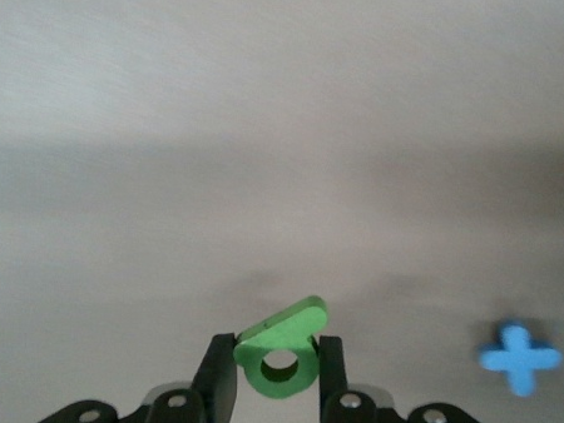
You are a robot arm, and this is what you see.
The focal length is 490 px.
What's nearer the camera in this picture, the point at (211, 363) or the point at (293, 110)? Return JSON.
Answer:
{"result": "point at (211, 363)"}
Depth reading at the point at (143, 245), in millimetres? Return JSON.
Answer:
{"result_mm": 209}
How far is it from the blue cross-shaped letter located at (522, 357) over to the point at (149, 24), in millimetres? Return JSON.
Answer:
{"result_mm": 198}
